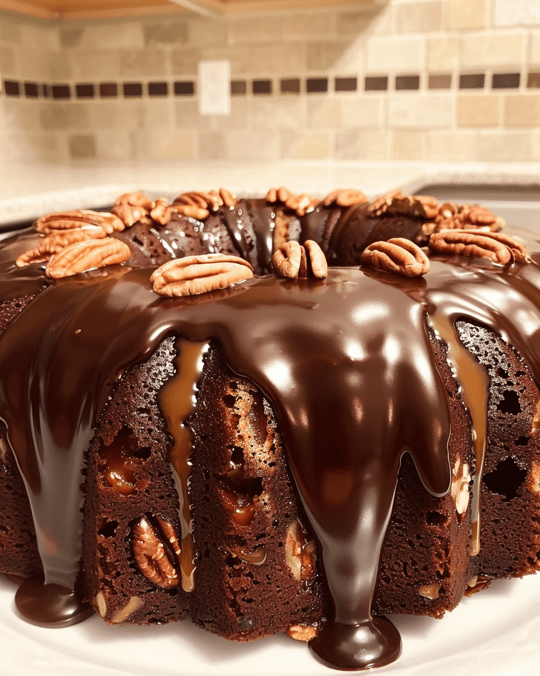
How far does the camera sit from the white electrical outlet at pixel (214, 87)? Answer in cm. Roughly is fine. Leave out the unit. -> 226
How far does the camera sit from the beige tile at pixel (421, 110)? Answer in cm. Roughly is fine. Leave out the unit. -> 216
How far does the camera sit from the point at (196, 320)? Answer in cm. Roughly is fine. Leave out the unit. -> 99
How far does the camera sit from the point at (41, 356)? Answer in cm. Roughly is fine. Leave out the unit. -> 101
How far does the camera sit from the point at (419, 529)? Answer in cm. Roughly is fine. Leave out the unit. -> 101
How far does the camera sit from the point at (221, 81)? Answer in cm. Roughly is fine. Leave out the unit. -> 225
